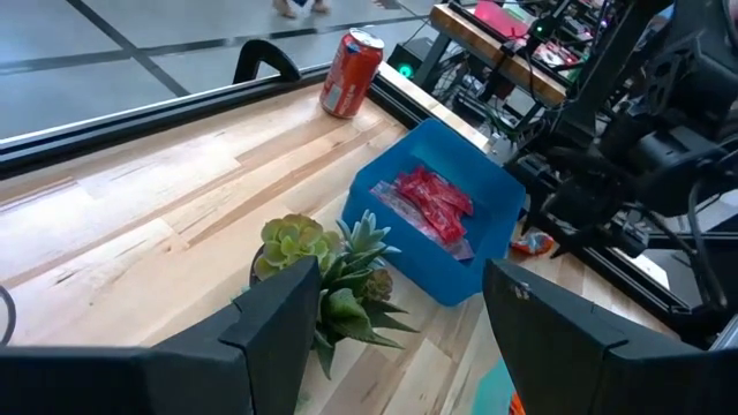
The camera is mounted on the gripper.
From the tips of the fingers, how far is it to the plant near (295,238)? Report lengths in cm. I estimate 20 cm.
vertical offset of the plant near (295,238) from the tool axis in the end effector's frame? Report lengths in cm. The gripper should go 7 cm down.
